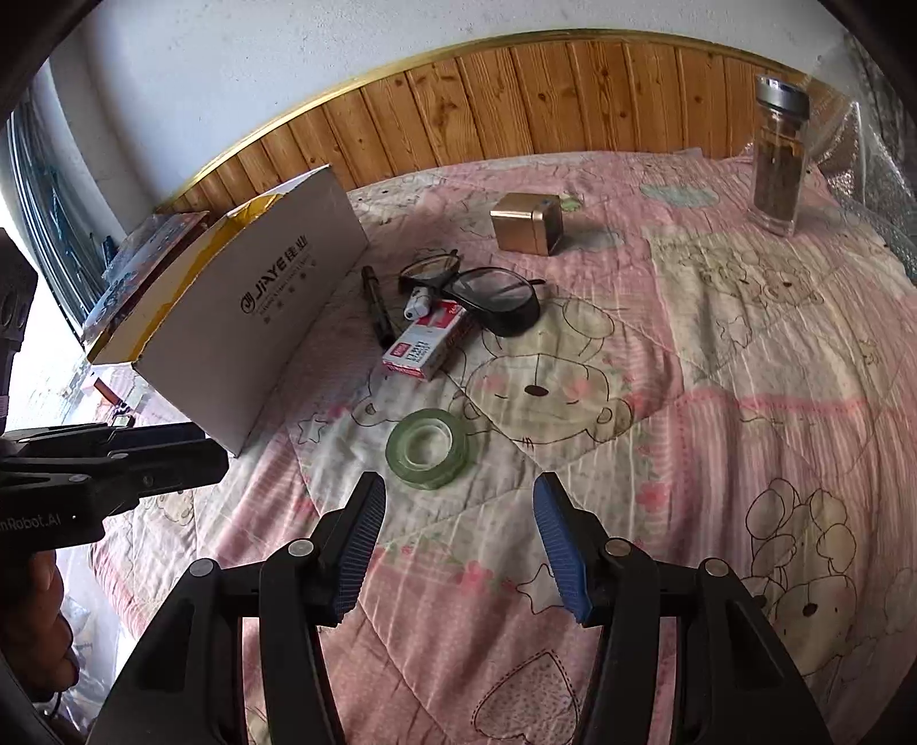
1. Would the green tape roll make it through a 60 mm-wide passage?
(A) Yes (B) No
(A) Yes
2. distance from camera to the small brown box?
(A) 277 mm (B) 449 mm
(A) 277 mm
